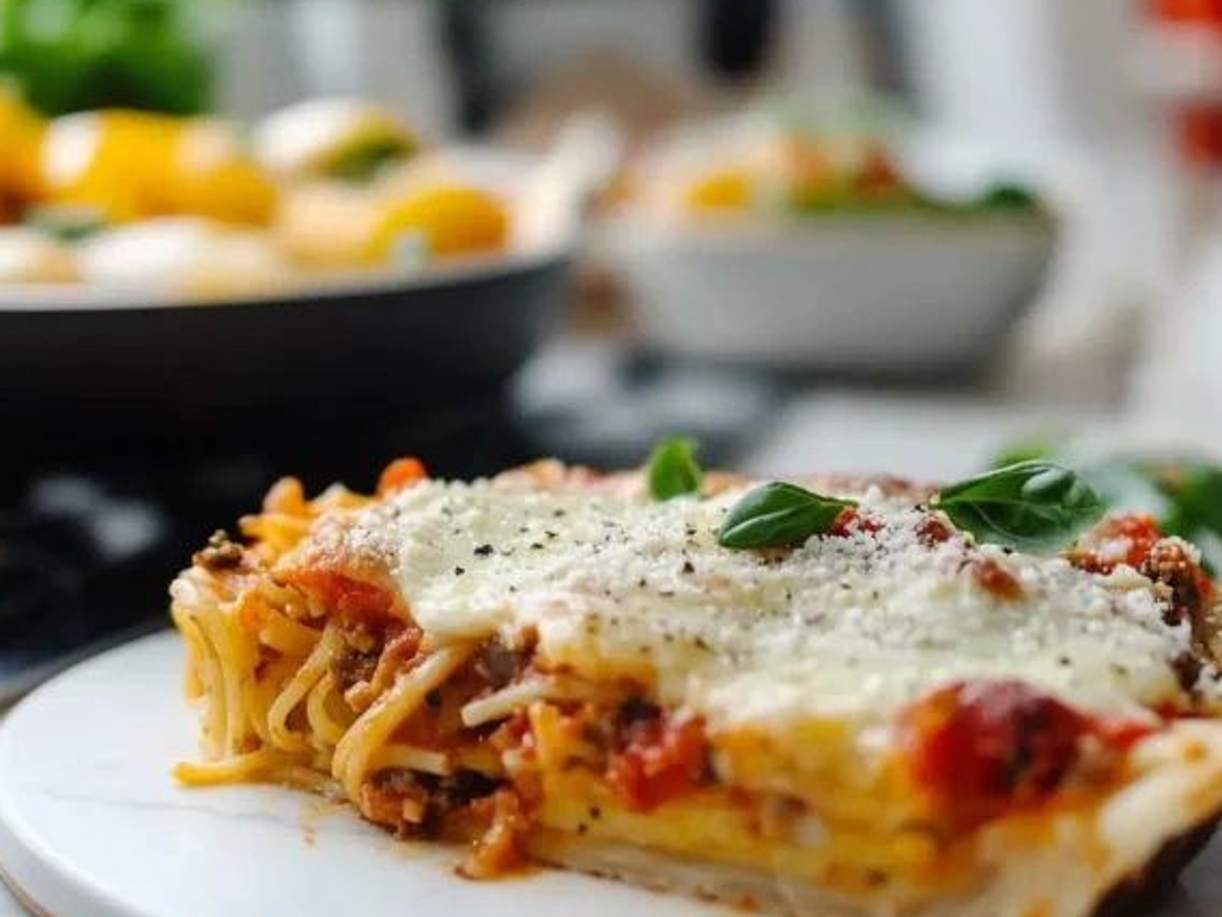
From the lens, the white ceramic bowl at pixel (835, 289) is about 1.099 meters away.
The actual length of the white ceramic bowl at pixel (835, 289) is close to 0.155 meters.
